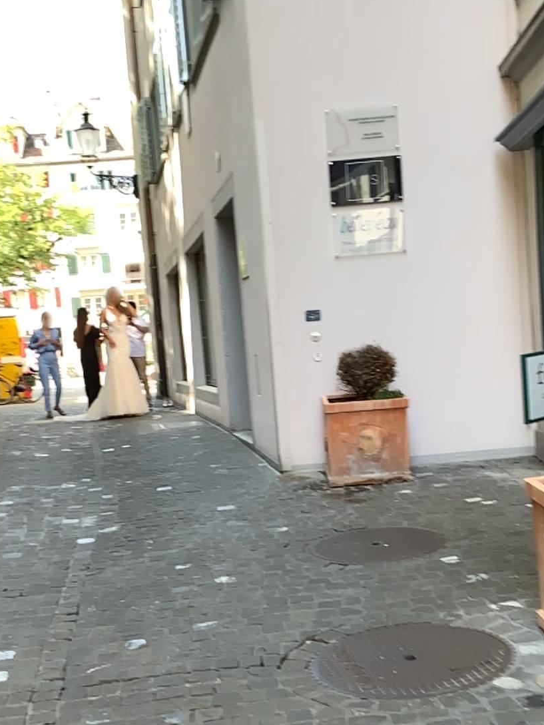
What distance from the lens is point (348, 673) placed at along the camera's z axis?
361cm

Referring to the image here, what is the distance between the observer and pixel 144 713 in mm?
3438

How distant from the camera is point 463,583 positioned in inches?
178

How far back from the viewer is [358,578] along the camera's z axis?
187 inches
